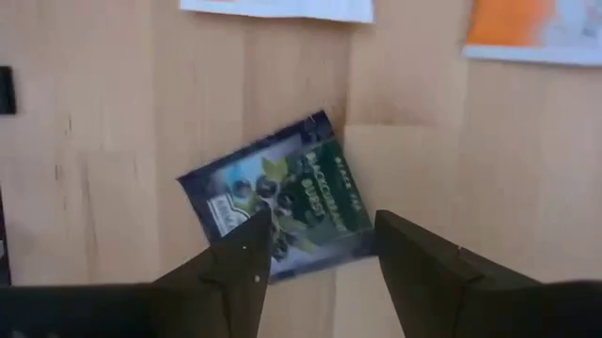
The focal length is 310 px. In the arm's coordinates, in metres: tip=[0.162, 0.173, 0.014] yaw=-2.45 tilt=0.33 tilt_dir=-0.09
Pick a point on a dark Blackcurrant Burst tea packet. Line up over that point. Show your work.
Dark Blackcurrant Burst tea packet: pixel (285, 175)
Where the gripper would land: (335, 209)
Gap right in the image ≈ -0.021 m
Gap up in the image ≈ 0.014 m
Image right, in the arm's axes = (cos(yaw), sin(yaw)) = (cos(-2.45), sin(-2.45)) = (-0.770, -0.638)
Image up, in the arm's axes = (-sin(yaw), cos(yaw)) = (0.638, -0.770)
Move = gap right × image right + gap up × image up = -0.021 × (-0.770, -0.638) + 0.014 × (0.638, -0.770) = (0.025, 0.003) m
Goal = tip + move = (0.162, 0.173) + (0.025, 0.003) = (0.187, 0.176) m
Distance to move = √(0.025² + 0.003²) = 0.025 m
Already lined up (within 0.02 m)? 0.025 ≥ 0.02, so no
